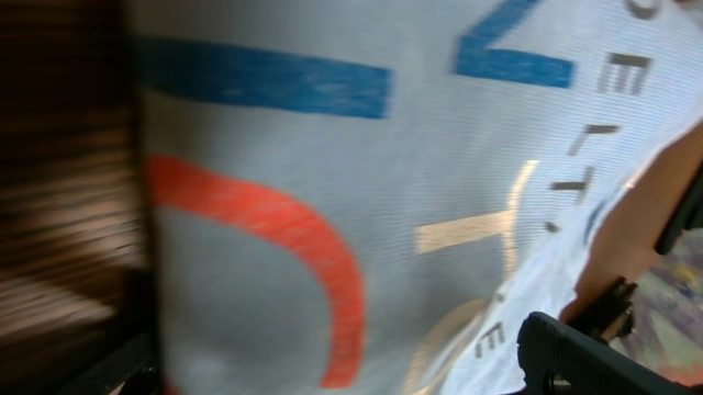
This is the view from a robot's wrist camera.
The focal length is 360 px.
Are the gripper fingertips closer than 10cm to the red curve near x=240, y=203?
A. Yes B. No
A
